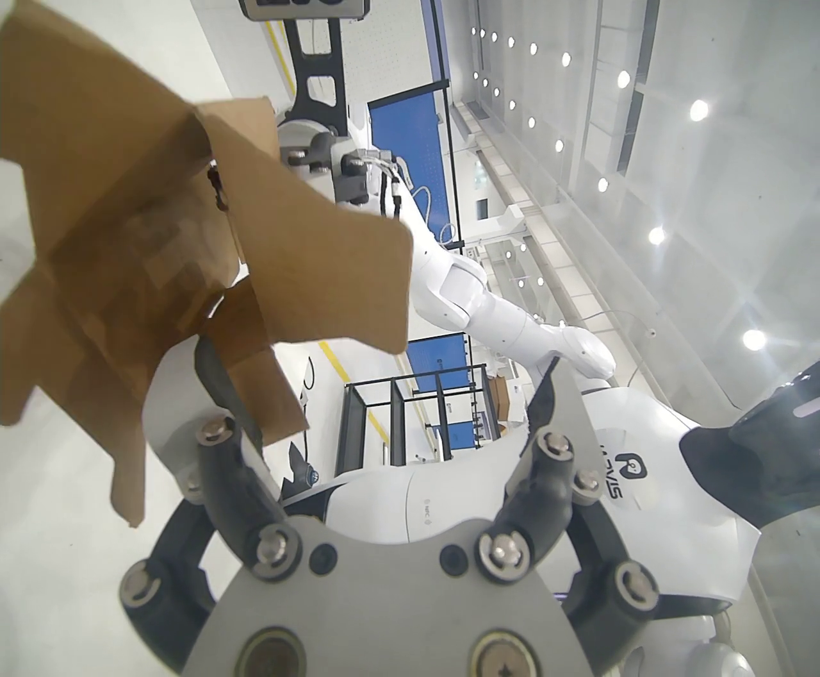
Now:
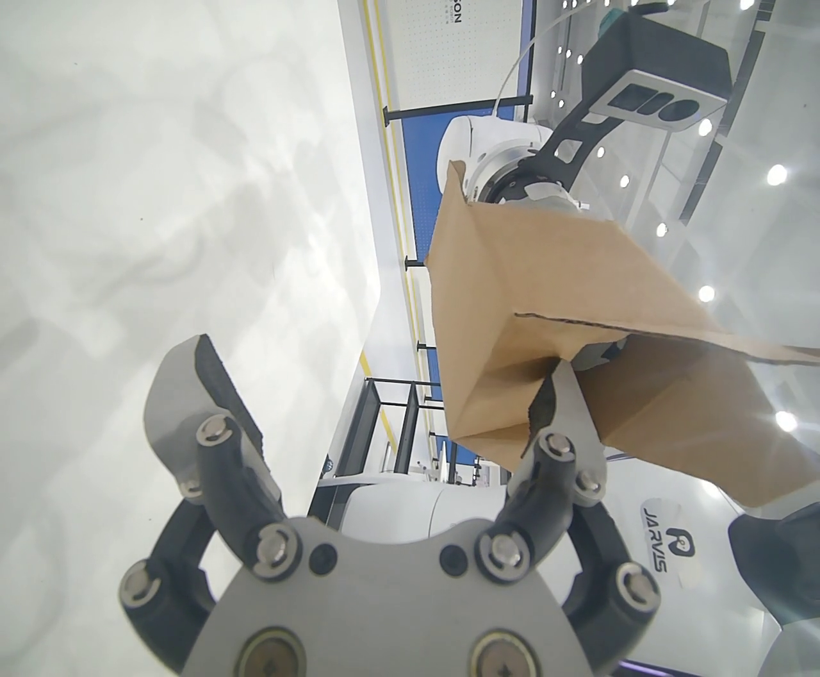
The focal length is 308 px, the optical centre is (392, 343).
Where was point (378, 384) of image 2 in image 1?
[359, 388]
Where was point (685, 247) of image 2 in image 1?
[628, 197]
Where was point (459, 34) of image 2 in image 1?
[374, 28]
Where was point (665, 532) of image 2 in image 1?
[614, 459]
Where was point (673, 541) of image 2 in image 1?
[623, 466]
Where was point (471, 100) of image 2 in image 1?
[393, 93]
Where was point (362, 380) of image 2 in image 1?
[341, 387]
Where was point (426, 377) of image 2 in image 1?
[409, 370]
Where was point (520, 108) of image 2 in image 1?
[438, 93]
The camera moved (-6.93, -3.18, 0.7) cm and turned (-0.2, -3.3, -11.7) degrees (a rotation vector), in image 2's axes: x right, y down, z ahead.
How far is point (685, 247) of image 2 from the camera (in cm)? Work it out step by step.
Same point in image 1: (628, 197)
Lens distortion: too large to triangulate
Estimated depth ≈ 399.1 cm
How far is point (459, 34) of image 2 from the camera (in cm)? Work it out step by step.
Same point in image 1: (374, 28)
Lens distortion: too large to triangulate
Estimated depth ≈ 207.0 cm
